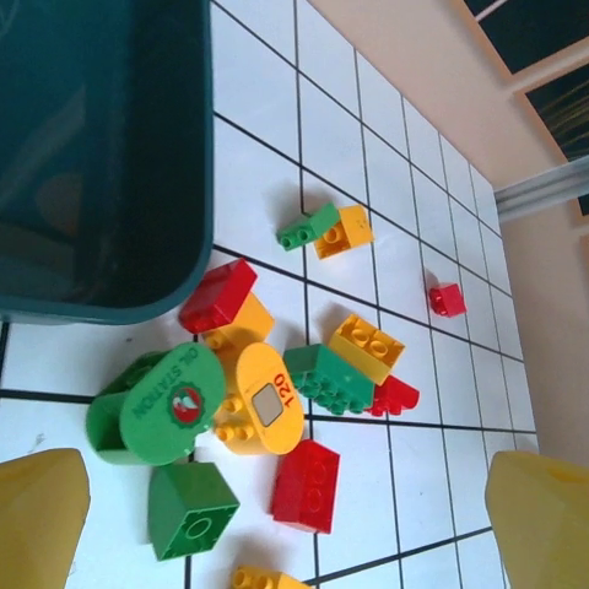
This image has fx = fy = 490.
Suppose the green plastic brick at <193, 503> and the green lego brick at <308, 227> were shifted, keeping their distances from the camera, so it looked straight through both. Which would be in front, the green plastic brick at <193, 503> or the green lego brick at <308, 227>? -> The green plastic brick
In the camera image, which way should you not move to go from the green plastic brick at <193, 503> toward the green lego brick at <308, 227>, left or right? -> Left
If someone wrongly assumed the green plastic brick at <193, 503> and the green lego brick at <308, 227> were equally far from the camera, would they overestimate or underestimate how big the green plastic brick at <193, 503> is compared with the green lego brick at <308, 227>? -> Overestimate
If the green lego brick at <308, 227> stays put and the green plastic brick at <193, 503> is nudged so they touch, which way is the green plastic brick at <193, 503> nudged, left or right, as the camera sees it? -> Right
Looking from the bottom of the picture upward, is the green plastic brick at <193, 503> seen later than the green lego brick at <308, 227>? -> No
